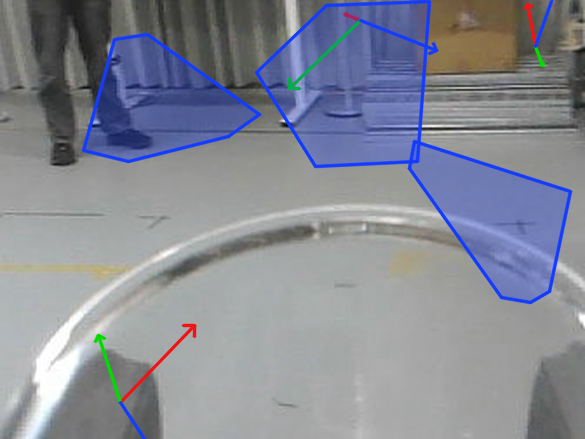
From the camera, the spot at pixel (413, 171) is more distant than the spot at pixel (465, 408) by 342 cm.
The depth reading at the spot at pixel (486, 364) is 11 cm.
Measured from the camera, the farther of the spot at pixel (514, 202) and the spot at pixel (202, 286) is the spot at pixel (514, 202).
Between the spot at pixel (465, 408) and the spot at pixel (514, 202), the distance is 310 cm.
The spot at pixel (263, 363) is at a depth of 12 cm.
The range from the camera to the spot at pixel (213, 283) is 12 cm.
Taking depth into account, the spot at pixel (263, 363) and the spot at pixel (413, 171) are 346 cm apart.
